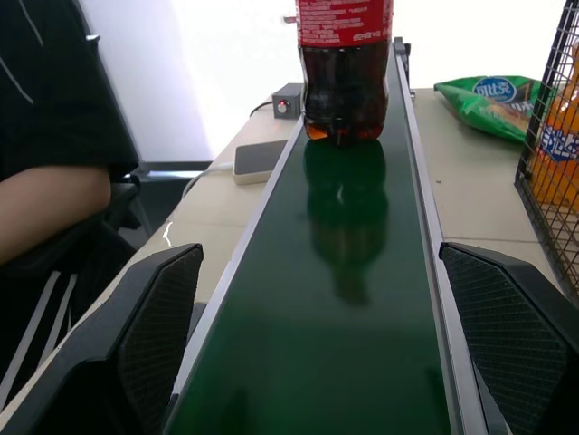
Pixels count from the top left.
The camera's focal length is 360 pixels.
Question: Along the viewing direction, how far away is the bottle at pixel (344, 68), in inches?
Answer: about 8.8 in

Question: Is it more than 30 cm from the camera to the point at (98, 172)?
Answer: yes

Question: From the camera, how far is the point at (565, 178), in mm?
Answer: about 261 mm

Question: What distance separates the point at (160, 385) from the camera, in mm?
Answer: about 71 mm

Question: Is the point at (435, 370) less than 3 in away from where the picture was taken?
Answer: no

